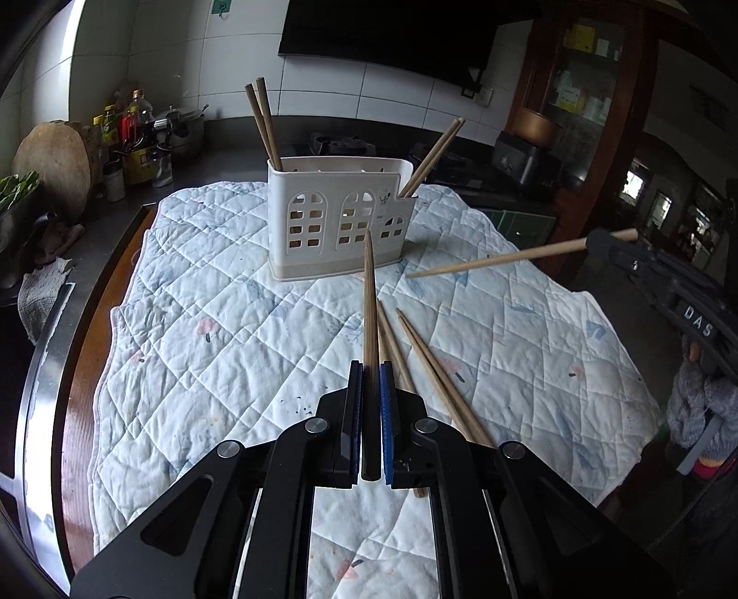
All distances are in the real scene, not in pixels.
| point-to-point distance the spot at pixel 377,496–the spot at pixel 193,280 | 325 millimeters. |
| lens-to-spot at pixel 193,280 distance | 317 millimeters. |
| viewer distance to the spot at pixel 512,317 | 376 millimeters. |
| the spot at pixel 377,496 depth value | 182 millimeters. |
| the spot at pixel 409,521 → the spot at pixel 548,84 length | 1697 millimeters. |
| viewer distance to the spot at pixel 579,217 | 994 millimeters. |
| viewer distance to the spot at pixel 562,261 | 1133 millimeters. |
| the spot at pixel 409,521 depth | 169 millimeters. |
